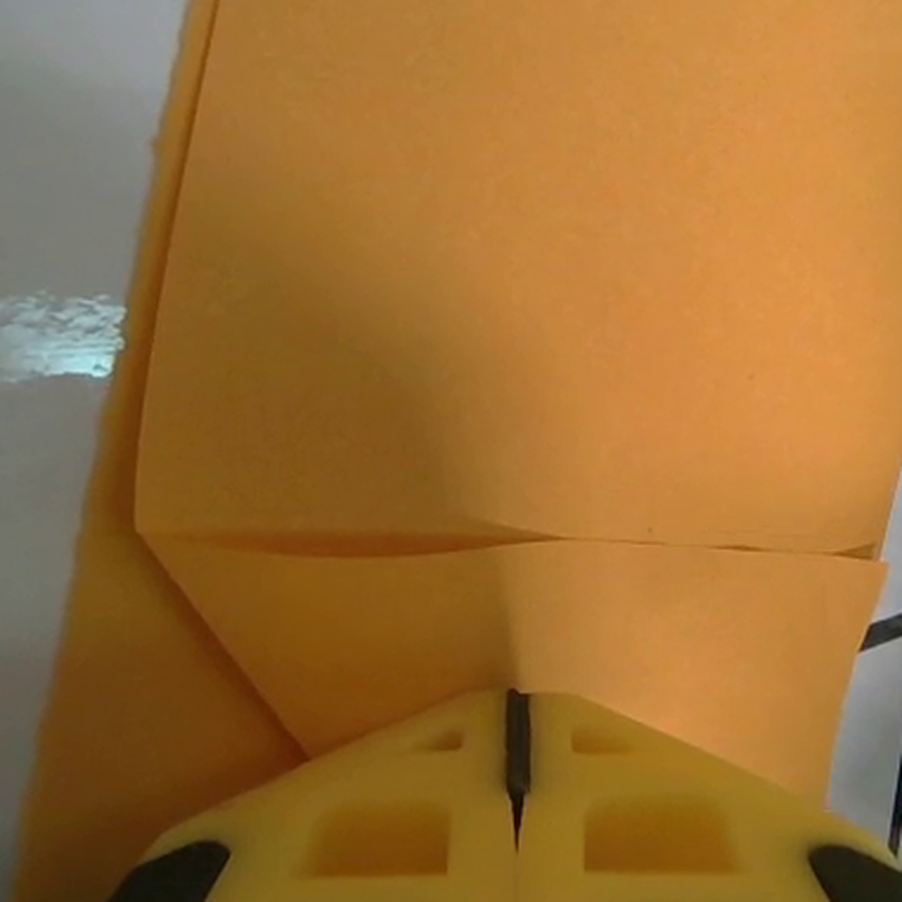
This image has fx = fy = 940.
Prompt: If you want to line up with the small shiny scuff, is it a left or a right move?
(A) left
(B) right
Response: (A) left

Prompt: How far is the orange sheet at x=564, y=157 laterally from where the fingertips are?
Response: 4mm right.

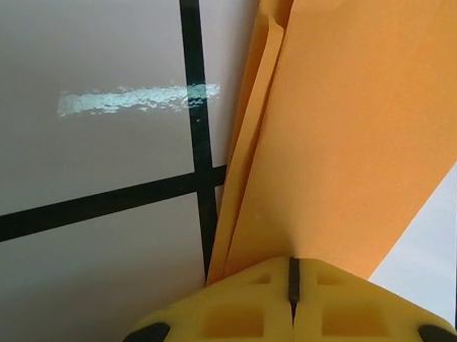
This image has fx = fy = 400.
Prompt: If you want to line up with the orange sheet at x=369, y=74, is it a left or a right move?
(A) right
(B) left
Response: (A) right

